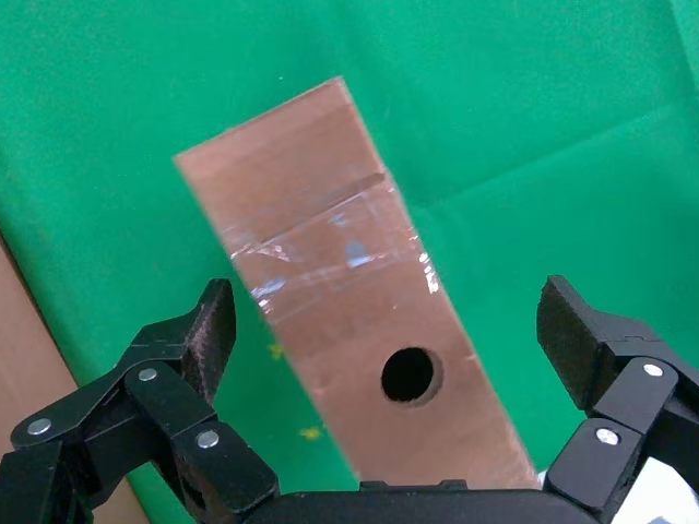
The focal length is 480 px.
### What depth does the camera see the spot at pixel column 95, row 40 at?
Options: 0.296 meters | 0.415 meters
0.296 meters

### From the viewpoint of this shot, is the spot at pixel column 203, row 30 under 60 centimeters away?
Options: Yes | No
Yes

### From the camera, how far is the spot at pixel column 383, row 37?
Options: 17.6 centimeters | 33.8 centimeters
33.8 centimeters

